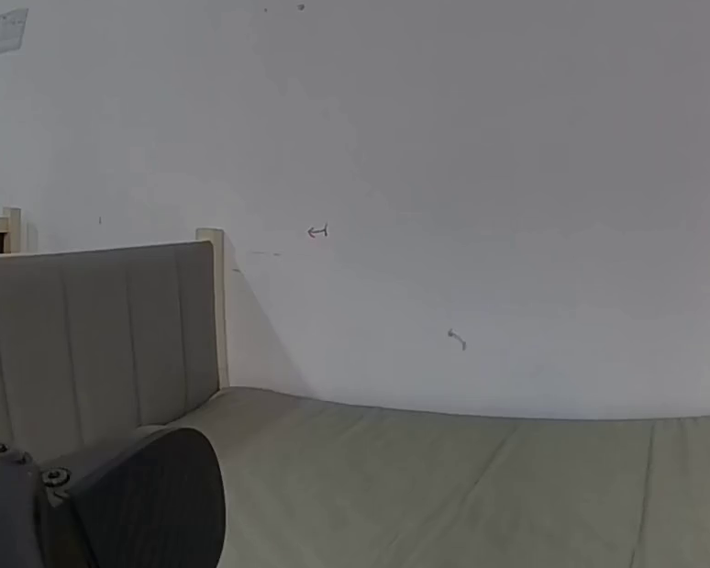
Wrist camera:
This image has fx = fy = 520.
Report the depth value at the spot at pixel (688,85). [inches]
Roughly 35.1 in.
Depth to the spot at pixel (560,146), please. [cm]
Roughly 101.4 cm.
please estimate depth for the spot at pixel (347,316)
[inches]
Roughly 48.7 in.
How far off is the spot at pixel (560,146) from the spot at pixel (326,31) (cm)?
Roughly 62.5 cm.
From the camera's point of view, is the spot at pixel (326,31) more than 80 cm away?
Yes.
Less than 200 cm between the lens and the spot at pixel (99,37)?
Yes.
